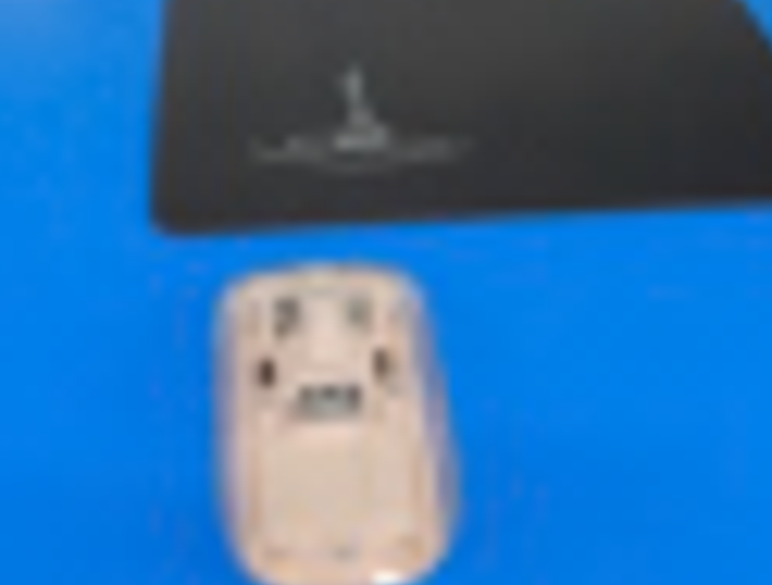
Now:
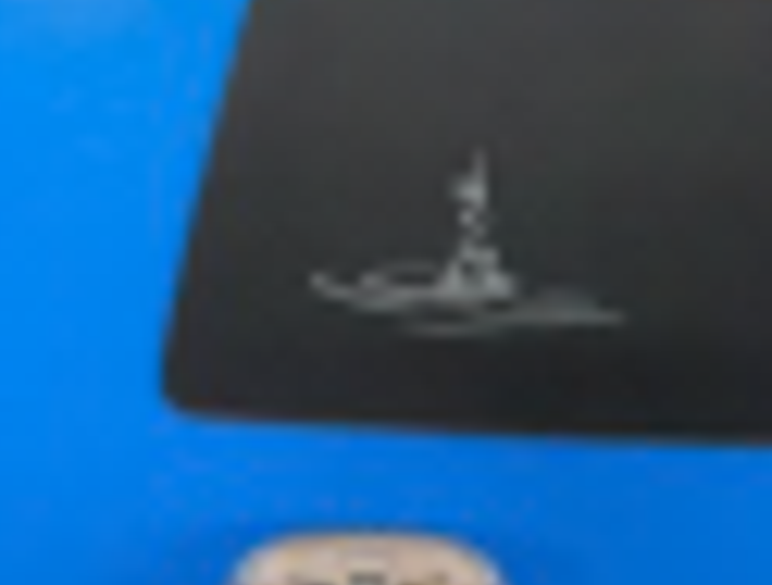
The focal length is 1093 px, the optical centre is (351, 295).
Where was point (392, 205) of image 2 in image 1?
[299, 94]
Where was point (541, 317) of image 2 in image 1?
[417, 154]
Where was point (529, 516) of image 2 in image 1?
[427, 264]
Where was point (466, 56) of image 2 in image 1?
[339, 5]
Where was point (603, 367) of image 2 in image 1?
[466, 176]
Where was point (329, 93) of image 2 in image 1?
[242, 37]
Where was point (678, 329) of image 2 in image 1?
[516, 150]
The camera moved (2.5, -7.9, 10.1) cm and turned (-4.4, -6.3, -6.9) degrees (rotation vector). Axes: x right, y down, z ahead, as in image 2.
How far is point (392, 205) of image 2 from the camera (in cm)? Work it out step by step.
Same point in image 1: (299, 94)
Lens distortion: small
Corrected for the turn = (299, 94) rotated by (4.4, 6.3, 6.9) degrees = (449, 8)
Disparity in y = 8 − 205 = -197 px
Pixels from centre = 8 − 295 = -287 px
Depth = (focal length × move down − pixels from centre × move ahead) ÷ disparity = (1093 × (-7.9) − (-287) × 10.1) ÷ (-197) = (-8634.7 − (-2898.7)) ÷ (-197) = -5736 ÷ (-197) = 29.1 cm
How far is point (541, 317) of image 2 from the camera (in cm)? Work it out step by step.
Same point in image 1: (417, 154)
Lens distortion: small
Corrected for the turn = (417, 154) rotated by (4.4, 6.3, 6.9) degrees = (562, 82)
Disparity in y = 82 − 317 = -235 px
Pixels from centre = 82 − 295 = -213 px
Depth = (focal length × move down − pixels from centre × move ahead) ÷ disparity = (1093 × (-7.9) − (-213) × 10.1) ÷ (-235) = (-8634.7 − (-2151.3)) ÷ (-235) = -6483.4 ÷ (-235) = 27.6 cm
